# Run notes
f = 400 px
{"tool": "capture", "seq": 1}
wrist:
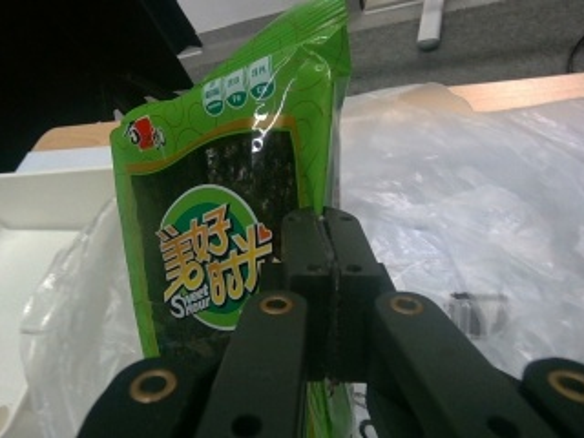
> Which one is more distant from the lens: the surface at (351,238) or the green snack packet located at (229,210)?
The green snack packet located at (229,210).
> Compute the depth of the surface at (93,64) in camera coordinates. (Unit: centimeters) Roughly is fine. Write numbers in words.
One hundred thirty-four centimetres.
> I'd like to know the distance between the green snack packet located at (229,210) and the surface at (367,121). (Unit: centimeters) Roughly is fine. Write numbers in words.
Sixteen centimetres.
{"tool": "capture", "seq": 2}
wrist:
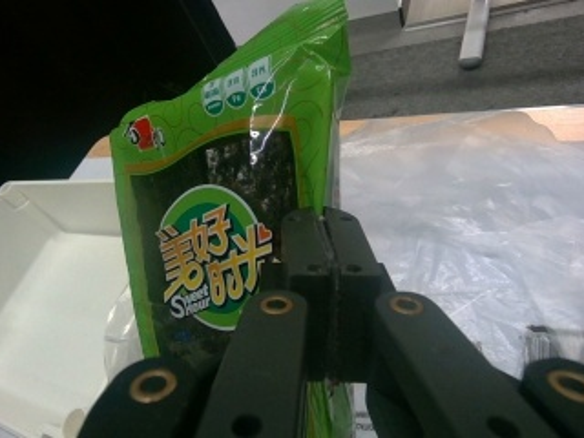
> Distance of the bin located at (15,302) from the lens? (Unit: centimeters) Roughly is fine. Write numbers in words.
Forty-three centimetres.
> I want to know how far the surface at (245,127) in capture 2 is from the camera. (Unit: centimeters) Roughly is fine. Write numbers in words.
Thirteen centimetres.
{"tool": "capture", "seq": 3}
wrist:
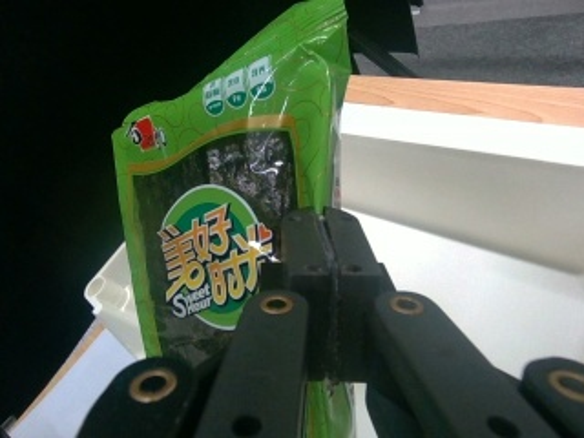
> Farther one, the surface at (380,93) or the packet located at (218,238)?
The surface at (380,93).
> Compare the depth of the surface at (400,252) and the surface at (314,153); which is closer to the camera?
The surface at (314,153).
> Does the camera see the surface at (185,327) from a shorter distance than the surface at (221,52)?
Yes.
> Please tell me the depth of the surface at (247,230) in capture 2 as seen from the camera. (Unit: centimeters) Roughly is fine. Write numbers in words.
Thirteen centimetres.
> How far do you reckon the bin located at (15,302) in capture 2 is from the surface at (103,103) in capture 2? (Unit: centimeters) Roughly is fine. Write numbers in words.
One hundred three centimetres.
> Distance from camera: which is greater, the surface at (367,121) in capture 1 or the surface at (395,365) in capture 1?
The surface at (367,121) in capture 1.
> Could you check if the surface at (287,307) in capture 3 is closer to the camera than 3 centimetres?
No.
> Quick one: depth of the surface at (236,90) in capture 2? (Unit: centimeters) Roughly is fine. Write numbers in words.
Thirteen centimetres.
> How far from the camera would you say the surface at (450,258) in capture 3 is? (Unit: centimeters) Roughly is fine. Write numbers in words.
Twenty-seven centimetres.
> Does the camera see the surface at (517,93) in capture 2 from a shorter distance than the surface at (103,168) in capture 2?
No.
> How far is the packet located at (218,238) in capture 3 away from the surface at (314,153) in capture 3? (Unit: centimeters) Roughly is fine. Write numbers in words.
Four centimetres.
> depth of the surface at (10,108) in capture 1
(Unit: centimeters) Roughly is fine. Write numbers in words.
One hundred eleven centimetres.
